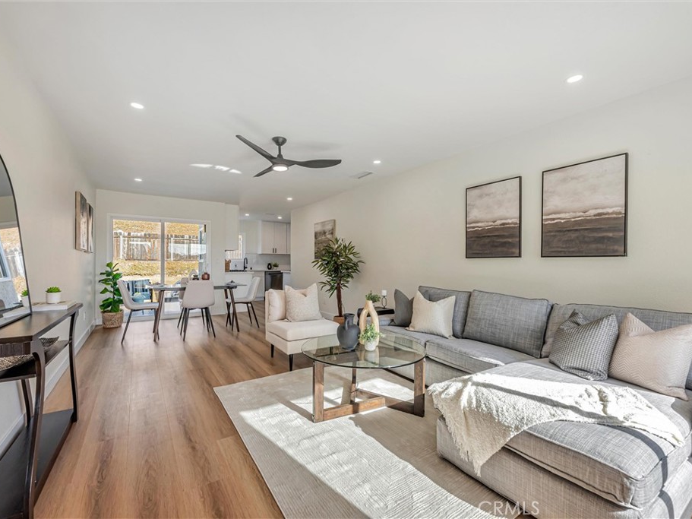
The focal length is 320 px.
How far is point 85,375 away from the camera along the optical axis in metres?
3.30

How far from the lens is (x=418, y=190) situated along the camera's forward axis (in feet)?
15.1

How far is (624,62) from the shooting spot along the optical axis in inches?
87.8

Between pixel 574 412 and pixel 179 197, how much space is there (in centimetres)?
713

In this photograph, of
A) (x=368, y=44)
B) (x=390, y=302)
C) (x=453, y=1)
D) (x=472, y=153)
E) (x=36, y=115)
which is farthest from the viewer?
(x=390, y=302)

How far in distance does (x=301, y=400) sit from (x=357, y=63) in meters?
2.63

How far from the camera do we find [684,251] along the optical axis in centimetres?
240

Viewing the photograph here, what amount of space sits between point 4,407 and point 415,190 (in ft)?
14.8

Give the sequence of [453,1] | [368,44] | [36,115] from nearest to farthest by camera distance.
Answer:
[453,1] → [368,44] → [36,115]

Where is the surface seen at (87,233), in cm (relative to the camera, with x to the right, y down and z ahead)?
(-383, -38, 474)

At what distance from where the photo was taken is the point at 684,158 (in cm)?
240

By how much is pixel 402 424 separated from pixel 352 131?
8.97ft

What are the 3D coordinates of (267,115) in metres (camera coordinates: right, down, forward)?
(-0.73, -1.31, 2.95)

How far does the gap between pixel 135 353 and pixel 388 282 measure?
3.63 metres

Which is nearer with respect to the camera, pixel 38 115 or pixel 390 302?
pixel 38 115

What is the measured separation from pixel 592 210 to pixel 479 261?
120 cm

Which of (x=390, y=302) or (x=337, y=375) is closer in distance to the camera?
(x=337, y=375)

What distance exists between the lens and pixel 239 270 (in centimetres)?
945

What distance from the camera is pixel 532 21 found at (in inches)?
72.2

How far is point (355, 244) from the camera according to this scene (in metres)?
5.84

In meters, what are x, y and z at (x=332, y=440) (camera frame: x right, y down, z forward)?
(-0.09, 1.20, 2.15)

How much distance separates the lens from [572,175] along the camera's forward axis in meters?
2.97

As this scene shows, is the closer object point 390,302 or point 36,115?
point 36,115
